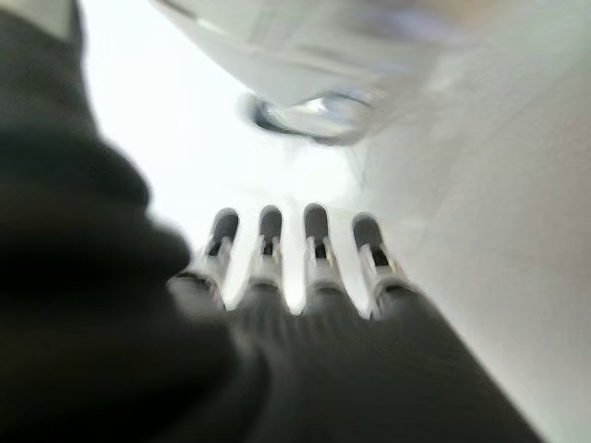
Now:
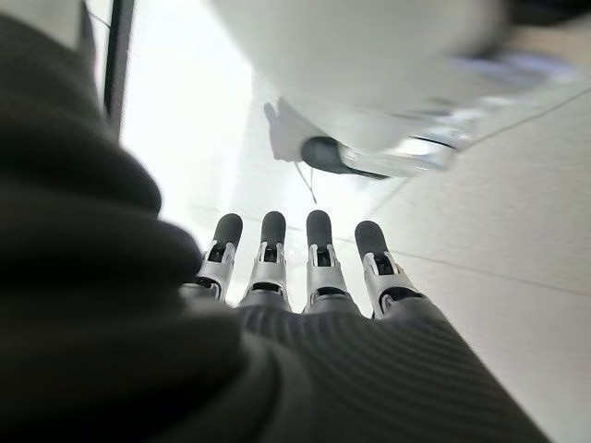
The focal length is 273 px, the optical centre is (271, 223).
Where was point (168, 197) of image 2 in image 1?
hidden
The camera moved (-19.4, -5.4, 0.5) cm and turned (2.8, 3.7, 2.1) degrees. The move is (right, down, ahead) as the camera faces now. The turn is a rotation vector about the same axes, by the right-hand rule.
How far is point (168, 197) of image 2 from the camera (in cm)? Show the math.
Match in image 1: hidden, so can't triangulate
Depth ~ 58.7 cm
